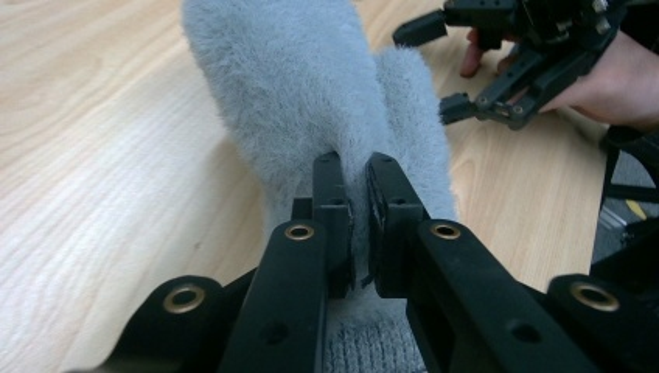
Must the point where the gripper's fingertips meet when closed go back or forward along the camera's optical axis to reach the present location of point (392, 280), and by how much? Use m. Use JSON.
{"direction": "back", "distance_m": 0.026}

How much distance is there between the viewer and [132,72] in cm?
20.7

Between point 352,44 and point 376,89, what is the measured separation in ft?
0.084

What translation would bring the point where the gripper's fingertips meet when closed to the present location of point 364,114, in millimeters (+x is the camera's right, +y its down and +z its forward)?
(3, -28, 9)

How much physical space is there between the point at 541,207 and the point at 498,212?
0.045 metres

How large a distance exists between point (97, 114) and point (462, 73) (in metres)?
0.276

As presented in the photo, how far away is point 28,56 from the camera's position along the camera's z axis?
0.192 m

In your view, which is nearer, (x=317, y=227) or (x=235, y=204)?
(x=317, y=227)

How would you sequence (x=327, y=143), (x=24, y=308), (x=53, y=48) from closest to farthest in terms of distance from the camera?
1. (x=327, y=143)
2. (x=24, y=308)
3. (x=53, y=48)

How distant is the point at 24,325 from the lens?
147 millimetres

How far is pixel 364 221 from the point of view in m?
0.105

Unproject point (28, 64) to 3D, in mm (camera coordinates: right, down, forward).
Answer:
(-171, -70, 190)

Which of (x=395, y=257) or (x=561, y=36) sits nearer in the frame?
(x=395, y=257)

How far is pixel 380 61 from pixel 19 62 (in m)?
0.203

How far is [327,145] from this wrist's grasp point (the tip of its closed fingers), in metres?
0.022

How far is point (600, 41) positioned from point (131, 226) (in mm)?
285

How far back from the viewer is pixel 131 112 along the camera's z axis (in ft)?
0.646

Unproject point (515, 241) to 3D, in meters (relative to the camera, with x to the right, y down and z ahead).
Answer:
(0.134, 0.040, 0.242)

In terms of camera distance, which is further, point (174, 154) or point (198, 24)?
point (174, 154)

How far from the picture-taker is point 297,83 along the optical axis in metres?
0.126

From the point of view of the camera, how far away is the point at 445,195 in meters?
0.130

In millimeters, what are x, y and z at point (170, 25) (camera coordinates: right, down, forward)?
(-108, -110, 228)

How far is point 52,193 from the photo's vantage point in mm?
169

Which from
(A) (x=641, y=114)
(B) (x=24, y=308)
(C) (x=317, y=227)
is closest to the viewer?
(C) (x=317, y=227)

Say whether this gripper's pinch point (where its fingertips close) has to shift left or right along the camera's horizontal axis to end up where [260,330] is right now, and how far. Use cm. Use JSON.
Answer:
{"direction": "left", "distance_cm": 2.0}

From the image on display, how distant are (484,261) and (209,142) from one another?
0.584ft

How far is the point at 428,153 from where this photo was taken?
0.429ft
